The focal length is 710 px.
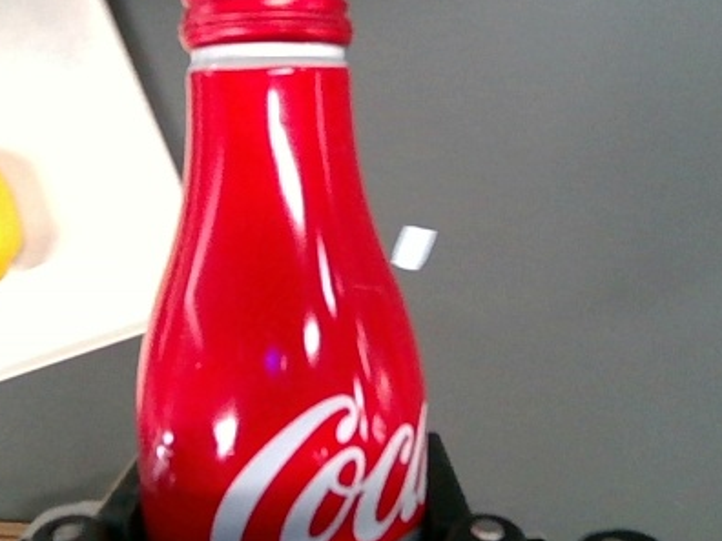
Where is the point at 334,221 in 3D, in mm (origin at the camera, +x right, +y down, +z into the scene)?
(-4, -8, 110)

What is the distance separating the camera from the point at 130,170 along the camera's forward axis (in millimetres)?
432

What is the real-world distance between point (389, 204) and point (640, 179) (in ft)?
0.540

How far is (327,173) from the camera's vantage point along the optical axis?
110 mm

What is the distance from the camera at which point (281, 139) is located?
10.6cm

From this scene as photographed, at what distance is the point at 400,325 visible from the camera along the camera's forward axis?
0.387 ft

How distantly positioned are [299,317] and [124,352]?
40.4 cm

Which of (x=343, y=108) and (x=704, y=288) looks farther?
(x=704, y=288)

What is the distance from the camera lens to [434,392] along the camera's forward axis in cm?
50.5

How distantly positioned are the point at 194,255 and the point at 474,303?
15.22 inches

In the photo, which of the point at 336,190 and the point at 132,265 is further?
the point at 132,265

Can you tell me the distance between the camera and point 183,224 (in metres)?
0.113

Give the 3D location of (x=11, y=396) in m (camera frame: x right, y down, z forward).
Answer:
(-0.243, 0.088, 0.483)

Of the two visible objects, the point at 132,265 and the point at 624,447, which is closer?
the point at 132,265

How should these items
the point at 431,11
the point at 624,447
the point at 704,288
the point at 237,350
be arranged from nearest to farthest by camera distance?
the point at 237,350
the point at 431,11
the point at 704,288
the point at 624,447

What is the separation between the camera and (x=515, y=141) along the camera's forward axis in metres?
0.445

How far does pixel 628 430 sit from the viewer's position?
527 millimetres

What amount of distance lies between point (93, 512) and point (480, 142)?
1.210ft

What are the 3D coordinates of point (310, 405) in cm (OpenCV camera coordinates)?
(-0.8, 2.0, 10.7)

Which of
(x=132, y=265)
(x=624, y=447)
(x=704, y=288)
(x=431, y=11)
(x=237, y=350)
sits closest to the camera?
(x=237, y=350)

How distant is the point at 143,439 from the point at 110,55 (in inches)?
13.71

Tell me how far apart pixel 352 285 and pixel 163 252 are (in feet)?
1.193

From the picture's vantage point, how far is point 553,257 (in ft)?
1.557
